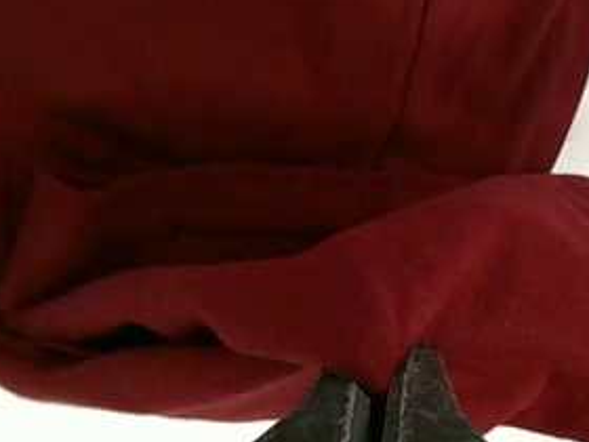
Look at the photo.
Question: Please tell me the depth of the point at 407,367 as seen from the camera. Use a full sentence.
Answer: Looking through the camera, the point at 407,367 is about 0.125 metres away.

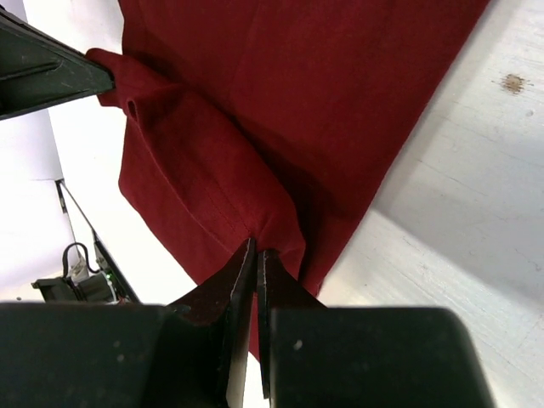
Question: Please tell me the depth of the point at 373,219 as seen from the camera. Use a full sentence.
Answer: Looking through the camera, the point at 373,219 is about 0.163 metres away.

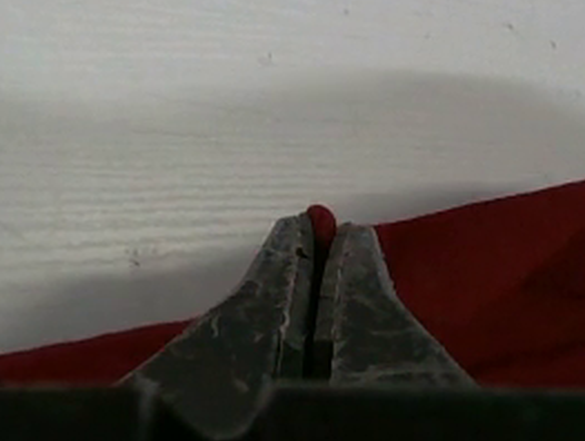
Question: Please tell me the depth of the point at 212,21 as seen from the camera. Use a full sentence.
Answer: Looking through the camera, the point at 212,21 is about 0.249 metres away.

